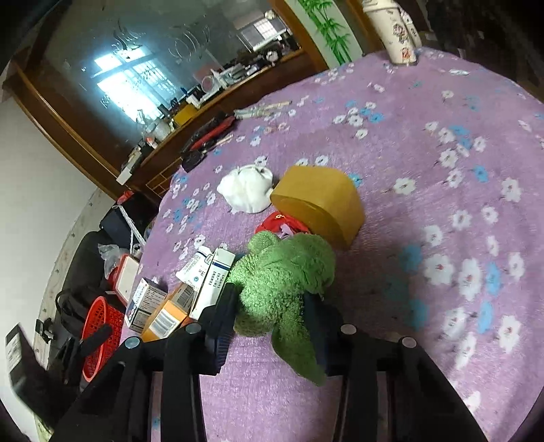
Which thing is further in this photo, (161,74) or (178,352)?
(161,74)

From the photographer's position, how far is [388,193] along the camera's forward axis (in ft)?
0.558

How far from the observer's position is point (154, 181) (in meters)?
1.045

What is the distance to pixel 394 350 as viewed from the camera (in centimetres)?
6.4

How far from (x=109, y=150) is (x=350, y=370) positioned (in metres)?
1.483

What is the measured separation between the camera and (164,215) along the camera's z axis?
1.418ft

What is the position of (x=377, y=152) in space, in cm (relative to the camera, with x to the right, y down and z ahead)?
(12.6, -9.4, 20.3)

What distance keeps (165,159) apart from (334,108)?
2.888 feet

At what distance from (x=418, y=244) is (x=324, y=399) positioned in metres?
0.132

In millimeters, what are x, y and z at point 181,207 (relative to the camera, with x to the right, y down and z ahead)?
(-181, -56, 407)

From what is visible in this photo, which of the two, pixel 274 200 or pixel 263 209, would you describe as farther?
pixel 263 209

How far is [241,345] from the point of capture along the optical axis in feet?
0.546

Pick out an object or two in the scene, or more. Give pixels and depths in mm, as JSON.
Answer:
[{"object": "yellow tape roll", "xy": [320, 201], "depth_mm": 127}, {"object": "green fuzzy cloth", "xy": [282, 275], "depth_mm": 108}]

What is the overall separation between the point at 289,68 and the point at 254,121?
341 mm

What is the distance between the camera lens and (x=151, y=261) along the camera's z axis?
35.5 centimetres

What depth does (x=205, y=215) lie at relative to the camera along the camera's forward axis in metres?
0.329

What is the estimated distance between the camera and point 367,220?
16.8 centimetres

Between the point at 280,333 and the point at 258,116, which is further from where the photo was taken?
the point at 258,116
